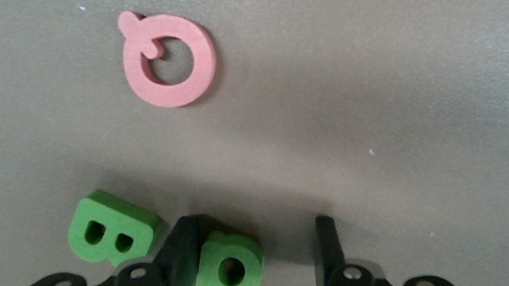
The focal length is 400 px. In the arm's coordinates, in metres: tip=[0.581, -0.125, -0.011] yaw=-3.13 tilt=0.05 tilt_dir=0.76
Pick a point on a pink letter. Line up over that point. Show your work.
Pink letter: at (169, 60)
Going straight down, the gripper lands at: (254, 253)
Offset right in the image ≈ -0.030 m
Offset up in the image ≈ 0.079 m
Image right, in the arm's axes = (cos(yaw), sin(yaw)) = (cos(-3.13), sin(-3.13)) = (-1.000, -0.012)
Image up, in the arm's axes = (-sin(yaw), cos(yaw)) = (0.012, -1.000)
Move = offset right × image right + offset up × image up = -0.030 × (-1.000, -0.012) + 0.079 × (0.012, -1.000) = (0.031, -0.079) m
New position = tip + move = (0.581, -0.125) + (0.031, -0.079) = (0.612, -0.204) m
Distance to move = √(0.031² + (-0.079)²) = 0.085 m
Lined up to begin with (within 0.02 m)? 0.085 ≥ 0.02, so no
